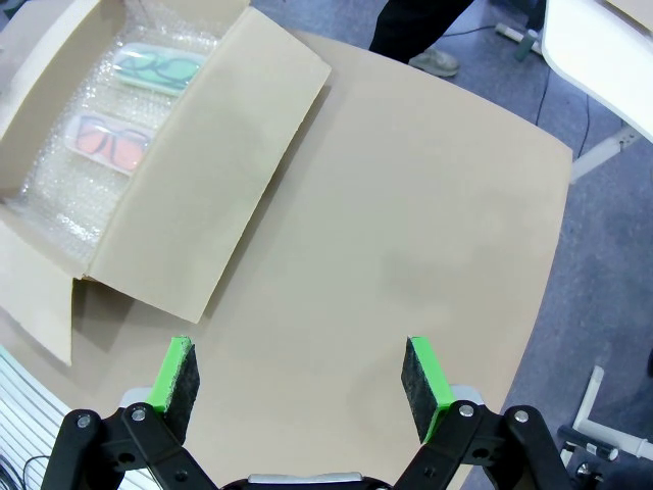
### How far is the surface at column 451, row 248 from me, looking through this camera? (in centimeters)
40 centimeters.

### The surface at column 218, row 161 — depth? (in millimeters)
358 millimeters.

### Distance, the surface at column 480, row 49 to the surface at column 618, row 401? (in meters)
1.77 meters.

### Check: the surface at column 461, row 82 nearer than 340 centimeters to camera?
Yes.

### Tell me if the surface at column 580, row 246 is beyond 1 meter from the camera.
Yes.

